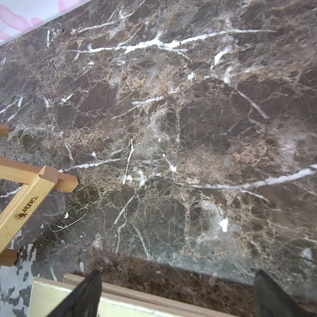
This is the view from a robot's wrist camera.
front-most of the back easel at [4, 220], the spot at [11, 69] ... the back easel at [4, 220]
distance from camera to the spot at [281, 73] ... 0.167 m
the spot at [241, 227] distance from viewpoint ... 0.161 m
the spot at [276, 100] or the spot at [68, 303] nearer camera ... the spot at [68, 303]
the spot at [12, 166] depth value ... 0.224 m
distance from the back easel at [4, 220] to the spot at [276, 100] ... 0.329 m
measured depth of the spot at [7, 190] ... 0.345 m
